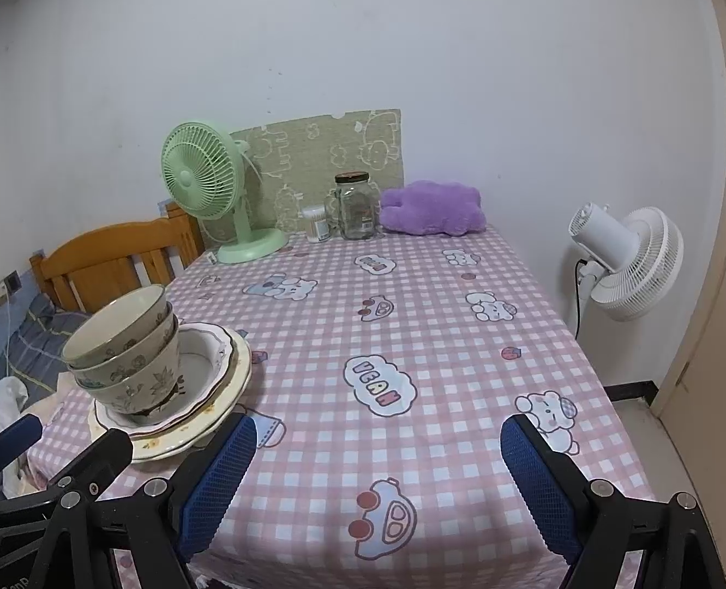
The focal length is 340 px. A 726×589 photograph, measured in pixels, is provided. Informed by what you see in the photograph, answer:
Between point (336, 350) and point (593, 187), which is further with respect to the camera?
point (593, 187)

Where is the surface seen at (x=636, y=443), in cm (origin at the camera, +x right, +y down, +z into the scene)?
(101.9, 52.8, 84.8)

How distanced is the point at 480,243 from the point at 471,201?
0.11 metres

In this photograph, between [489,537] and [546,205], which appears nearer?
[489,537]

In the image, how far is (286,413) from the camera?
1.009 ft

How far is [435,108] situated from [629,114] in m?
0.54

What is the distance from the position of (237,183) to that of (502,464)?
60.8 centimetres

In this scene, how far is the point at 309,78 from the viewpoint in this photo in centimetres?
65.0

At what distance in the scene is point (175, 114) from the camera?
27.21 inches

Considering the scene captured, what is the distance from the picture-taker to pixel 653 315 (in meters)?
0.85

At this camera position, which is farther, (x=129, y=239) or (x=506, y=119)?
(x=129, y=239)

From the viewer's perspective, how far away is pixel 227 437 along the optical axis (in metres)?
0.09

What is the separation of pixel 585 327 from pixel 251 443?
1.10 m

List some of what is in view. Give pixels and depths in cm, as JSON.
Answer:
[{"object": "white fan", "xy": [626, 258], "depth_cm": 56.0}, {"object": "checked table", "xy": [435, 334], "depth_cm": 39.2}]

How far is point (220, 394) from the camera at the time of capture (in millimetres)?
275

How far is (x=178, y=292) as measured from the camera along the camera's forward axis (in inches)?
23.55

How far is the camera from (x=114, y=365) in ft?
0.69

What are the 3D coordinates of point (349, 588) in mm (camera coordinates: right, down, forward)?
(-13, 227, 187)
